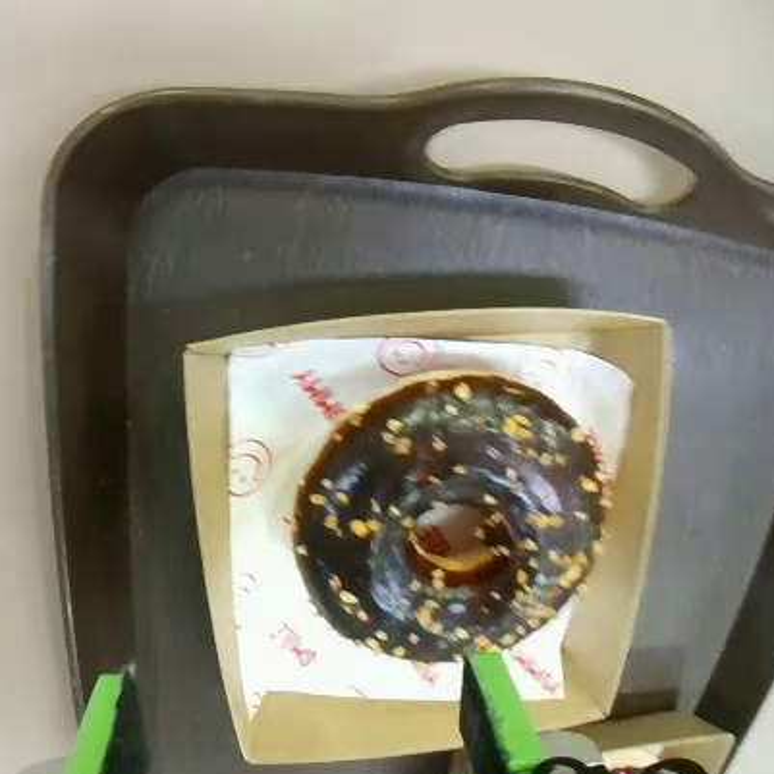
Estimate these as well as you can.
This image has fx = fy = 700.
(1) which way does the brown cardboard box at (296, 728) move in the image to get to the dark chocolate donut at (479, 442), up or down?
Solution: up
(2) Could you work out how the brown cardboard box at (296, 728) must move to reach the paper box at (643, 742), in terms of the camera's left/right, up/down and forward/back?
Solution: 144 millimetres to the right, then 23 millimetres down, then 18 millimetres forward
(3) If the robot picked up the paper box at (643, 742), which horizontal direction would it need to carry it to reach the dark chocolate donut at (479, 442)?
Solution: left
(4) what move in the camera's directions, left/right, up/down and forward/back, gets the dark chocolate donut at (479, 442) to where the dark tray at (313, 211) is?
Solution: 43 millimetres to the left, then 68 millimetres up, then 14 millimetres forward
